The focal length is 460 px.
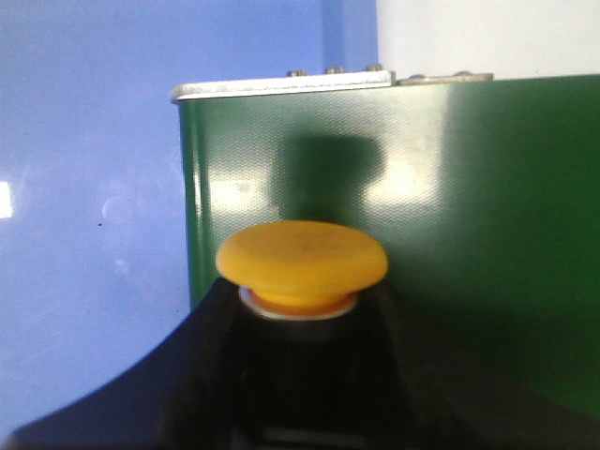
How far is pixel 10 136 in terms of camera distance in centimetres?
24.2

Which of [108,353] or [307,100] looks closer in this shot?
[307,100]

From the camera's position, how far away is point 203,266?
0.170 m

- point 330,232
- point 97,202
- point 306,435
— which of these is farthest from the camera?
point 97,202

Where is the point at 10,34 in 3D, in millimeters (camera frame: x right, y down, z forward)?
(-151, -88, 240)

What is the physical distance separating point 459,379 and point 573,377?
115 millimetres

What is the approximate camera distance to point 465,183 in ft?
0.524

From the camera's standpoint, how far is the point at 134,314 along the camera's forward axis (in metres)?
0.239

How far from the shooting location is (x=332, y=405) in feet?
0.337

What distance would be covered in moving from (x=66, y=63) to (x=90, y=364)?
0.514ft

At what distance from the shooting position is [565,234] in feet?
0.517

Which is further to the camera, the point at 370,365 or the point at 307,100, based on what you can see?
the point at 307,100

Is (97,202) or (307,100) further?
(97,202)

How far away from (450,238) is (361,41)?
109mm

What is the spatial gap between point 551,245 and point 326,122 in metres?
0.088

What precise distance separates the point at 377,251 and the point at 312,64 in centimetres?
13.7

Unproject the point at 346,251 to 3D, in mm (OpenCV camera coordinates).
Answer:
(11, 12, 115)

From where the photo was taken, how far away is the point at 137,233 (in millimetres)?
238

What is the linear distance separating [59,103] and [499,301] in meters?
0.226

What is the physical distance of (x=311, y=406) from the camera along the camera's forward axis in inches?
4.03

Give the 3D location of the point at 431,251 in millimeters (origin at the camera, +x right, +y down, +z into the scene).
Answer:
(46, 17, 161)

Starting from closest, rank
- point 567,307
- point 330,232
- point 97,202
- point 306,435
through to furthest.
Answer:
1. point 306,435
2. point 330,232
3. point 567,307
4. point 97,202

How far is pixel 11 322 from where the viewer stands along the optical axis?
0.246m
